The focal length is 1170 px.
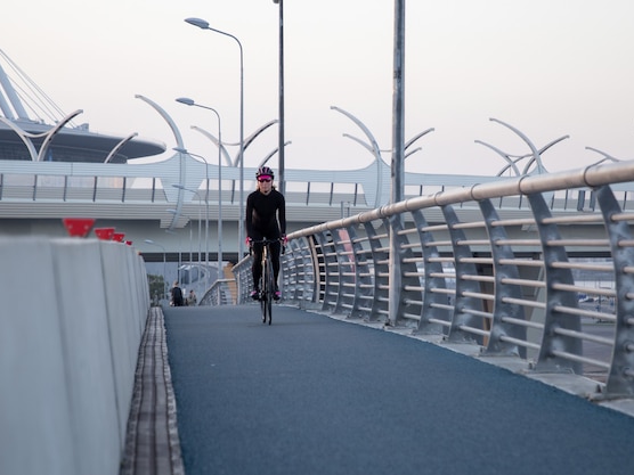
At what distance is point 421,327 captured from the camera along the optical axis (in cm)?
1175

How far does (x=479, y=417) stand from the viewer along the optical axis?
241 inches

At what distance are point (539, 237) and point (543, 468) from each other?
3076mm

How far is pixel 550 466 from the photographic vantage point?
190 inches

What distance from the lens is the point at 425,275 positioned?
11.5m

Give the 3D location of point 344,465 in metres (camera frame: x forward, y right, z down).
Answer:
(4.87, 0.12, 0.95)

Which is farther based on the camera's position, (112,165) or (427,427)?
(112,165)

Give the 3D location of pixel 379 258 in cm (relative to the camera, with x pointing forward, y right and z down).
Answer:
(1427, 76, 25)

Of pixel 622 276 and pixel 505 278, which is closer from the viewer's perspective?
pixel 622 276

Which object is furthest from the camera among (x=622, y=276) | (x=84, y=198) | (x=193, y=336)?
(x=84, y=198)

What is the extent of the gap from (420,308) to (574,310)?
5.95 meters

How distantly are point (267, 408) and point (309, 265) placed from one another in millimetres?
13314

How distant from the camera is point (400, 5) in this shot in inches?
575

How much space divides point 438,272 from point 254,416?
5.33 metres

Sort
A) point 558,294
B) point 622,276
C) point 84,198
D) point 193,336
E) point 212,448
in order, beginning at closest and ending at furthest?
1. point 212,448
2. point 622,276
3. point 558,294
4. point 193,336
5. point 84,198

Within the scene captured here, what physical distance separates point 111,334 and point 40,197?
61.1m

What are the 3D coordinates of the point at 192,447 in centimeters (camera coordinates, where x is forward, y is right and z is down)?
(526, -56, 95)

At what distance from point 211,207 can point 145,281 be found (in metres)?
56.6

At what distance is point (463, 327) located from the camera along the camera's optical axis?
34.0ft

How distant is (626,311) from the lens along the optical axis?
6.43m

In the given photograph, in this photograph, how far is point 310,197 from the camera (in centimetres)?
7031

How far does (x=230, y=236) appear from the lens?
7302 cm
